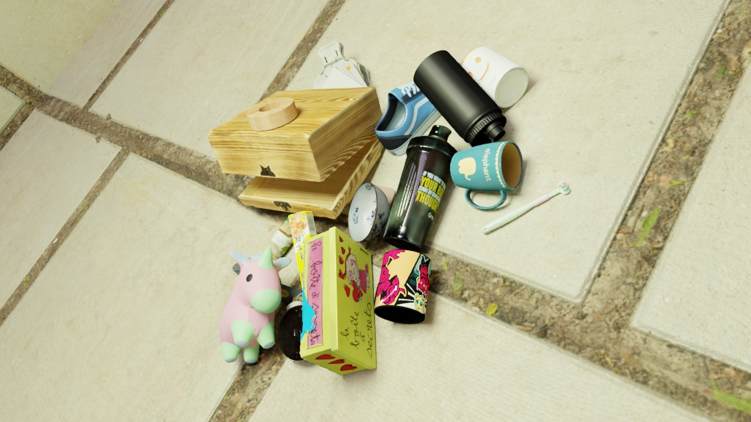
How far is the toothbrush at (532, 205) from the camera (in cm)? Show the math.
Edges: (482, 229), (568, 186)
Real size parallel to the image plane ~ 15.8 cm
Size in the image = sqrt((568 - 482)**2 + (229 - 186)**2) = 96 px
Focal length ~ 540 px
Depth = focal length * real size / size in the image = 540 * 15.8 / 96 = 88.9 cm
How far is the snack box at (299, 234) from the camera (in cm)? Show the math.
Edges: (289, 214), (303, 285)
Real size parallel to the image plane ~ 13.6 cm
Size in the image = sqrt((303 - 289)**2 + (285 - 214)**2) = 72 px
Depth = focal length * real size / size in the image = 540 * 13.6 / 72 = 102.0 cm
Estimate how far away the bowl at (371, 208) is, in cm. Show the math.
Edges: (373, 184), (359, 242)
Real size parallel to the image plane ~ 11.0 cm
Size in the image = sqrt((373 - 359)**2 + (242 - 184)**2) = 60 px
Depth = focal length * real size / size in the image = 540 * 11.0 / 60 = 99.0 cm
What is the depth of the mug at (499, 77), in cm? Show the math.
Edges: (475, 48), (521, 98)
Real size parallel to the image plane ~ 12.8 cm
Size in the image = sqrt((521 - 475)**2 + (98 - 48)**2) = 68 px
Depth = focal length * real size / size in the image = 540 * 12.8 / 68 = 101.6 cm
